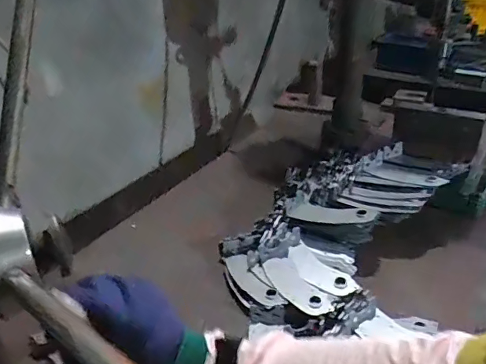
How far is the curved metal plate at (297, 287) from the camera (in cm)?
85.3
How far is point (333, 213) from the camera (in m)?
0.950
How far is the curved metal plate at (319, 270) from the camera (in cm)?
88.0
